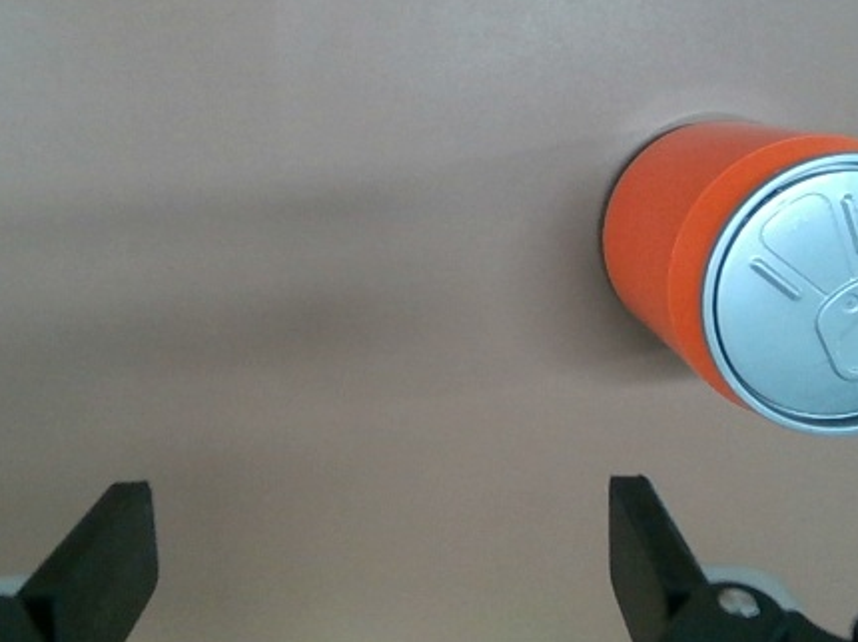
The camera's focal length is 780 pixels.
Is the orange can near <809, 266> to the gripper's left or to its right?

right

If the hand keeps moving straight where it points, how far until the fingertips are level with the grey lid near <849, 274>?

approx. 26.6 cm

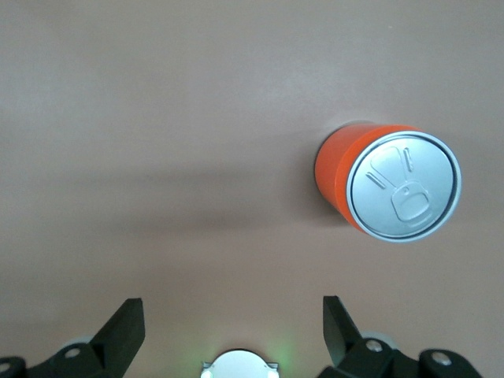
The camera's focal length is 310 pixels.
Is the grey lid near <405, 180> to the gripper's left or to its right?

right

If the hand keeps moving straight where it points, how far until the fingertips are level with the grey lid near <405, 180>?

approx. 27.3 cm

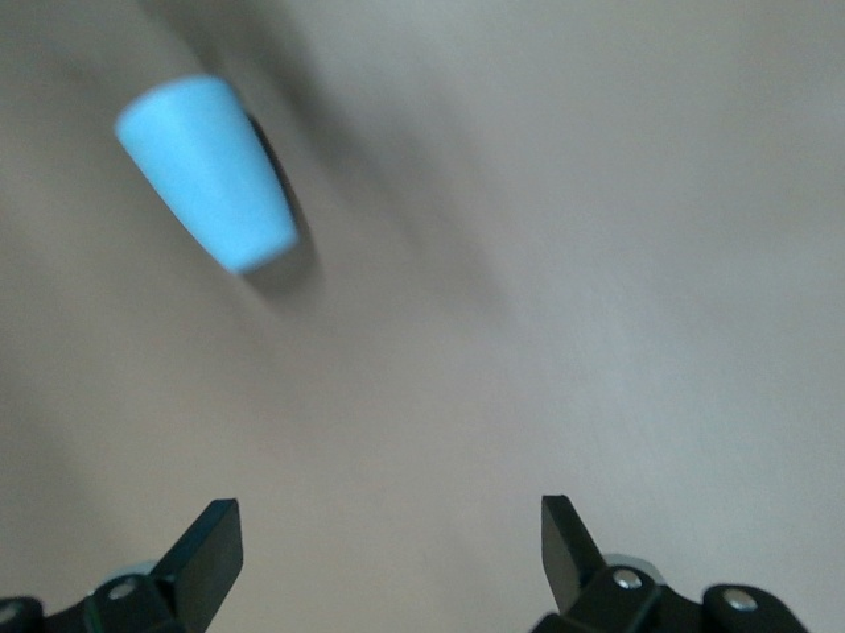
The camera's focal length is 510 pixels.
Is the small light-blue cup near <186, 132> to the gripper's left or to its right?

left

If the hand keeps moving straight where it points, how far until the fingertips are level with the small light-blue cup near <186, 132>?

approx. 16.2 cm

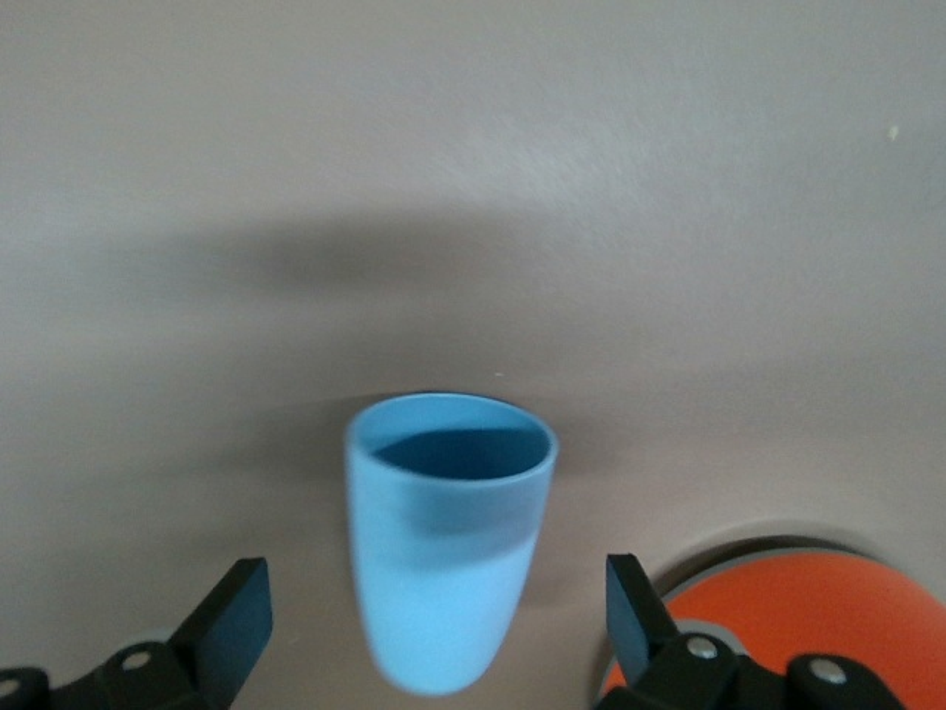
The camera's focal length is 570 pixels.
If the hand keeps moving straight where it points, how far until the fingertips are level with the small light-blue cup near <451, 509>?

approx. 3.1 cm

